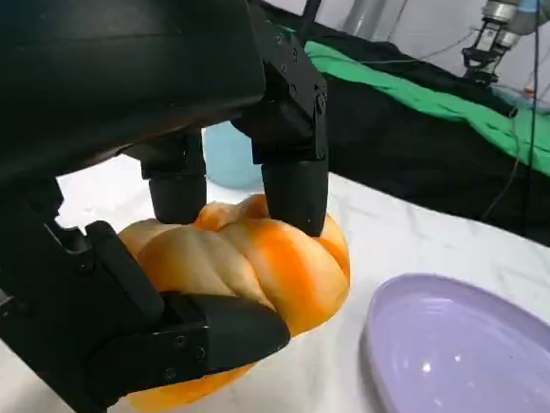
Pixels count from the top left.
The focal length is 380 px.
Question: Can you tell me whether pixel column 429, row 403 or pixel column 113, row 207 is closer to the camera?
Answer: pixel column 429, row 403

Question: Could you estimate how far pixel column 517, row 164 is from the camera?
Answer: 0.653m

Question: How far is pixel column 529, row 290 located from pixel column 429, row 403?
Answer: 0.254m

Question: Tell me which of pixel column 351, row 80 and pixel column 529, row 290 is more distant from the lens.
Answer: pixel column 351, row 80

